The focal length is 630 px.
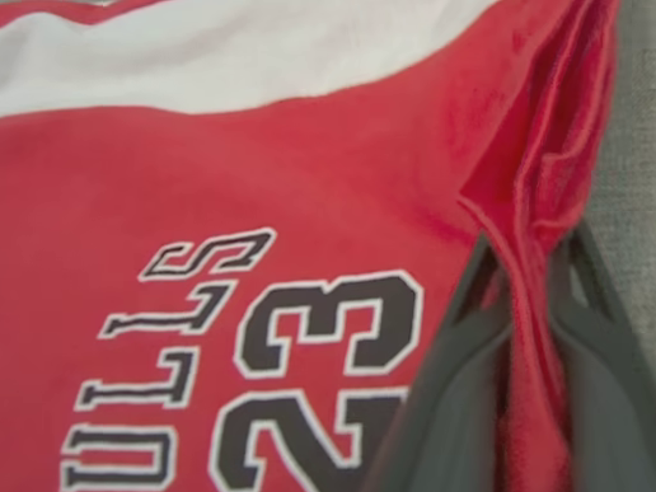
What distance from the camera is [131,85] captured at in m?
0.18

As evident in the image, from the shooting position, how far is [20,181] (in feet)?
0.62

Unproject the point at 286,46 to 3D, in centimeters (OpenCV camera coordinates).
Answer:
(-1.1, -5.1, 16.6)

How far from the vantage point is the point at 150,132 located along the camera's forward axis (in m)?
0.17

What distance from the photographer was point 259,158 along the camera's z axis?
0.15m

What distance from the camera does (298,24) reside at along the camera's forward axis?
0.17 metres

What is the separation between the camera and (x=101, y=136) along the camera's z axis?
0.18 meters

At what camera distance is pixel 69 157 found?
0.597 feet

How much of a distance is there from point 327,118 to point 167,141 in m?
0.04

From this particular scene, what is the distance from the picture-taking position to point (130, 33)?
188mm

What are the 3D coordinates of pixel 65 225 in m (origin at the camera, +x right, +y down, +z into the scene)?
(-0.062, -0.006, 0.175)

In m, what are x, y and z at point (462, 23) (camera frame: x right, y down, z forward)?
(0.029, -0.051, 0.138)

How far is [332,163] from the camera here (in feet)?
0.47

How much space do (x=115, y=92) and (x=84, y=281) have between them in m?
0.05
